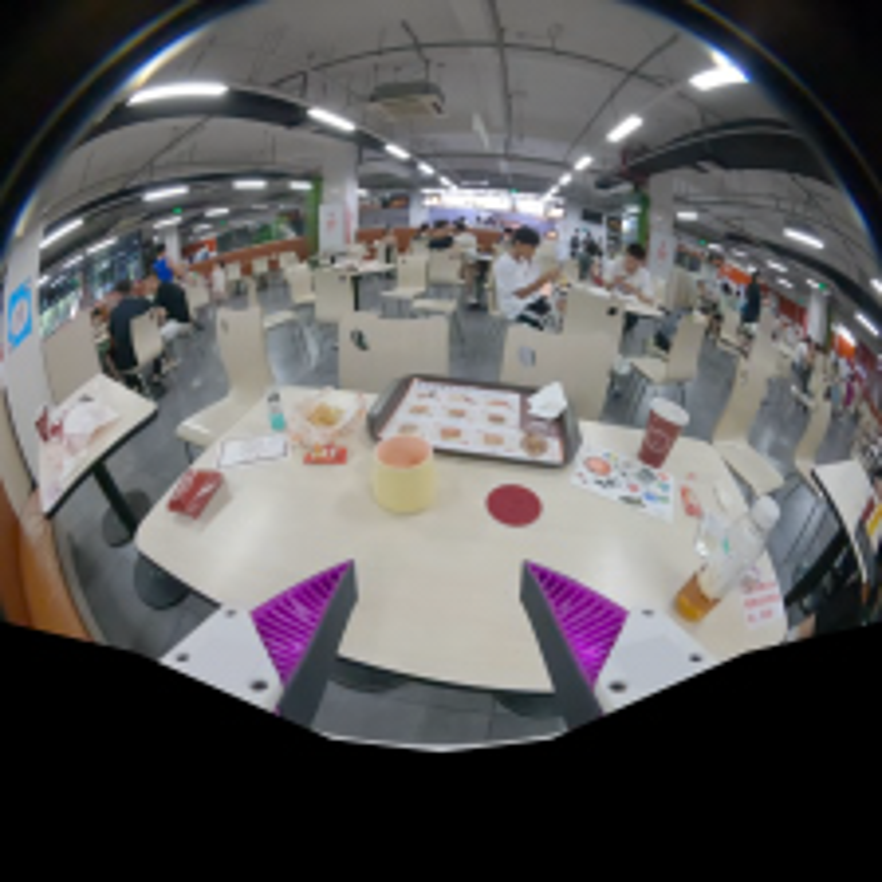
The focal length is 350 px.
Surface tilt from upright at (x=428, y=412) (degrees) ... 88 degrees
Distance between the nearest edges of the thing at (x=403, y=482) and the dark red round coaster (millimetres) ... 84 mm
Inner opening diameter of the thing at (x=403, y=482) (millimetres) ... 78 mm
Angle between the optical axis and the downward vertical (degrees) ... 54 degrees
